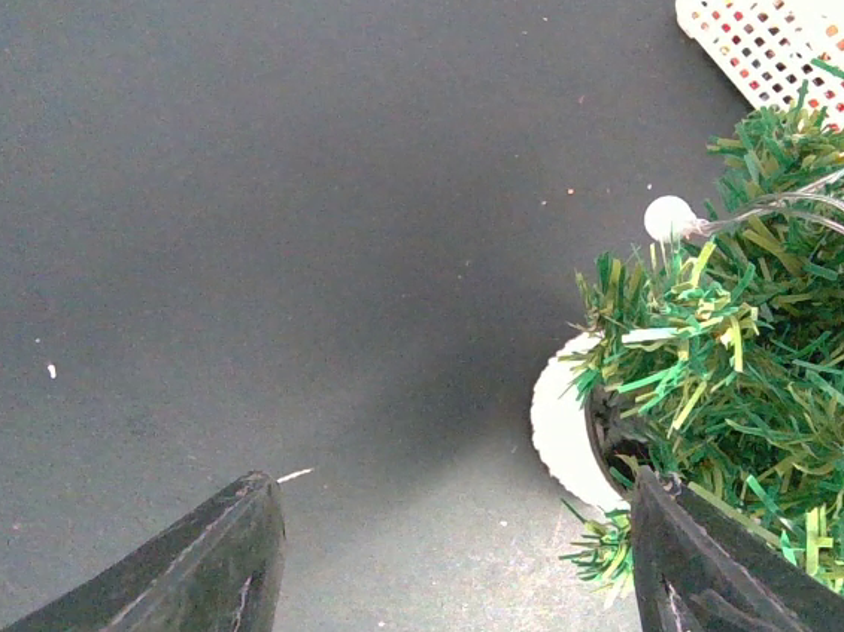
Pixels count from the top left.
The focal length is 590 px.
Is the tree at x=785, y=388 more or less of a hazard to an arm working on the right side of the view than to one on the left?
more
If the gripper always grabs whichever remaining object is closest to the camera, would it grab the tree at x=785, y=388 later than the white bulb at x=670, y=218?
no
Were both items moved onto the same ray from the camera without changing their distances, which would be the occluder, the tree at x=785, y=388 or the white bulb at x=670, y=218?
the tree
